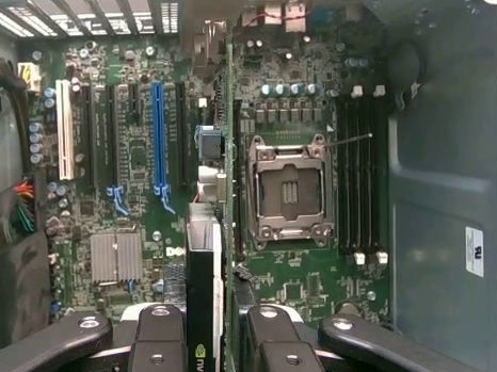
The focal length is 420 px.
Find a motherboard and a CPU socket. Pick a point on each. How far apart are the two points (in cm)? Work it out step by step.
Motherboard: pixel (131, 132), depth ≈ 37.5 cm
CPU socket: pixel (288, 178), depth ≈ 37.7 cm
Gap across the image ≈ 14.6 cm
Depth gap = 37.7 − 37.5 = 0.2 cm
Total distance = √(gap across the image² + depth gap²) = √(14.6² + 0.2²) = 14.6 cm
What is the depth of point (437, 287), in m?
0.314
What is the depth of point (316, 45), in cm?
37.7
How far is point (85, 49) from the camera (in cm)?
37.3
